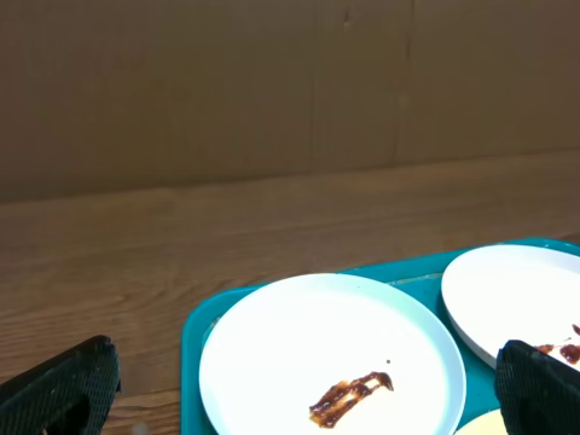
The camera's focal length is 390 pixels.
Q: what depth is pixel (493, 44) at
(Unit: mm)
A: Around 591 millimeters.
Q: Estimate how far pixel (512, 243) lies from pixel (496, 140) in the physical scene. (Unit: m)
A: Around 0.319 meters.
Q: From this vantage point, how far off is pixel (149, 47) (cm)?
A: Around 51.4 centimeters.
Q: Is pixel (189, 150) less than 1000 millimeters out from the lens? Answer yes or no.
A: Yes.
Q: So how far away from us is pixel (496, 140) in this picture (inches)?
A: Around 26.6 inches.
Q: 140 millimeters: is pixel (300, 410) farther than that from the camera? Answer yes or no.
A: Yes.
